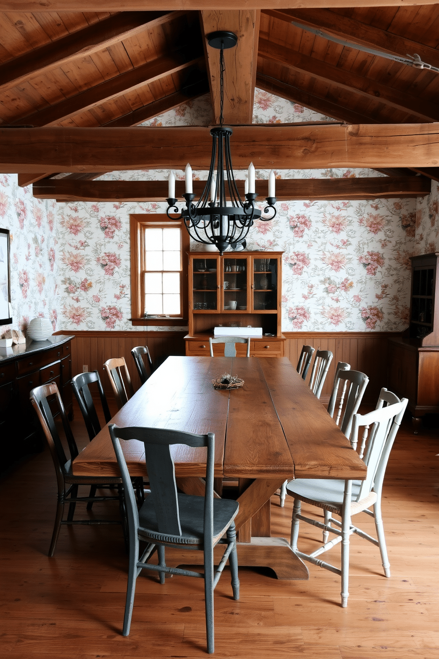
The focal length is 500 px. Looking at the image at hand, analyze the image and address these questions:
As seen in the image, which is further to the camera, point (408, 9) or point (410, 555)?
point (408, 9)

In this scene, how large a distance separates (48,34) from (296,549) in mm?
3952

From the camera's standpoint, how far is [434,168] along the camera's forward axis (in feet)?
17.1

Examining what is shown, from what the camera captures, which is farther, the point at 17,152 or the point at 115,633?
the point at 17,152

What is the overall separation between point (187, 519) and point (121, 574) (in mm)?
716

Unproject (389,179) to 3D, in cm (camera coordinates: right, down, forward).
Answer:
(194, -171, 568)

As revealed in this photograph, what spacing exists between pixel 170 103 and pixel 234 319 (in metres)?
2.76

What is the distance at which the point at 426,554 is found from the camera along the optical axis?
276cm

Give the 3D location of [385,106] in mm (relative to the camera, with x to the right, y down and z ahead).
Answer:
(1652, -2220, 4961)

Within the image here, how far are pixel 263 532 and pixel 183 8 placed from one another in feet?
8.69

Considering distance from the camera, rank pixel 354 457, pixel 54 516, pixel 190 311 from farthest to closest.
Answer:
pixel 190 311
pixel 54 516
pixel 354 457

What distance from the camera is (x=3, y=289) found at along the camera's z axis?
4.79 meters

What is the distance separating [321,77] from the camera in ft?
15.8

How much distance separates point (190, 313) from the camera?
598cm

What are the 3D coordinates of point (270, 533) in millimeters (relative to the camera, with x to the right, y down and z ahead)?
(272, 1090, 2668)

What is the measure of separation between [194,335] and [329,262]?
6.34ft

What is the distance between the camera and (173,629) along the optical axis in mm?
2123

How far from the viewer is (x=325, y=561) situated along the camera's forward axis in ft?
8.85

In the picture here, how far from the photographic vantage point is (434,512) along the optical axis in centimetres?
330

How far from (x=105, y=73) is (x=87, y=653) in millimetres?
4656

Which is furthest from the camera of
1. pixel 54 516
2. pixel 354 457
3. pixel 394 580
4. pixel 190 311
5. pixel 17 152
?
pixel 190 311

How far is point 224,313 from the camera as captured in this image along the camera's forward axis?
611cm

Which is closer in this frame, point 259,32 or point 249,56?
point 249,56
